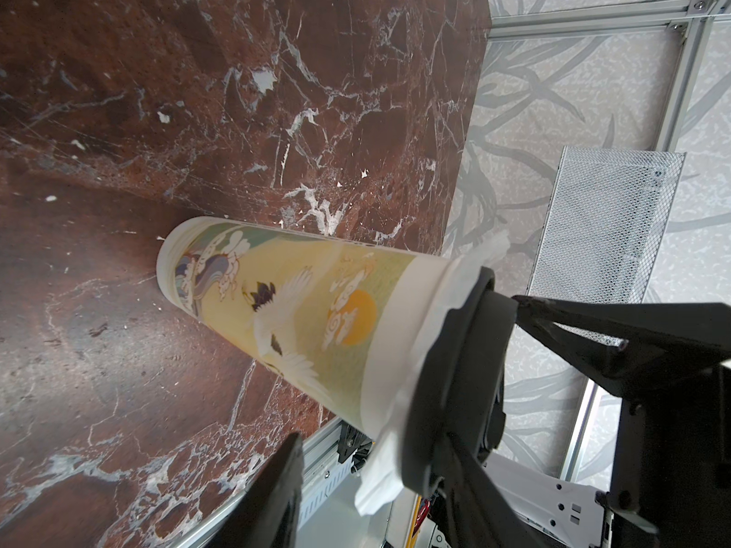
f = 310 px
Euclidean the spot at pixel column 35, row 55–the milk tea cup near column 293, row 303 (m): 0.14
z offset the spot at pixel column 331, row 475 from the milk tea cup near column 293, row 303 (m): 0.33
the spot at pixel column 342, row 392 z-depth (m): 0.11
